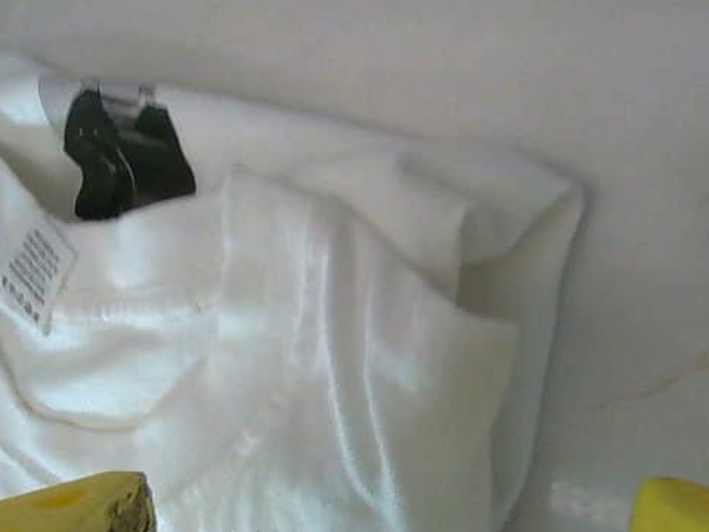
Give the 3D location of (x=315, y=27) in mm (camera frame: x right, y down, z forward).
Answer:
(-10, -64, 161)

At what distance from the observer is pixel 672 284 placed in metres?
0.119

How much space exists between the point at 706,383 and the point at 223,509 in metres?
0.109

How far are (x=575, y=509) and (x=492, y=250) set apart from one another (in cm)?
6.7

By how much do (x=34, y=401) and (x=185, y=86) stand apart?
0.355 ft

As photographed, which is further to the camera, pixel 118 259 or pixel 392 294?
pixel 118 259

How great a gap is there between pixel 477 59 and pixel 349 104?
0.121ft

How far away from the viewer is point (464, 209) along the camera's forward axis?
0.396 feet

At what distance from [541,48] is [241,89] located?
0.089m

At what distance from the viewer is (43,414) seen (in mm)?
179

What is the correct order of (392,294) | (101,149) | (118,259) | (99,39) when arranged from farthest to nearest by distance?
(99,39) > (101,149) > (118,259) > (392,294)

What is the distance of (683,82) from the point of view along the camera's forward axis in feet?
0.375

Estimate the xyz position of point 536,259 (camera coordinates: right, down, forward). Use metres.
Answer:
(0.042, -0.001, 0.131)

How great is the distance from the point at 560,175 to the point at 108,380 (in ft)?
0.417

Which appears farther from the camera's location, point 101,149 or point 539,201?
point 101,149

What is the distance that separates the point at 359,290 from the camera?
0.393 feet

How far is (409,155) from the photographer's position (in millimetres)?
137

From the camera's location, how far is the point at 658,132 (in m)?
0.118

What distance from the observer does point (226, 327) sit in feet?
0.439

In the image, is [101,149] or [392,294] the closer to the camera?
[392,294]

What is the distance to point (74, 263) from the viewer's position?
0.533 feet

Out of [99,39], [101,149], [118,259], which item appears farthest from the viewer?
[99,39]

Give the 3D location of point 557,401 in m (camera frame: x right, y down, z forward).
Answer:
(0.049, 0.032, 0.135)
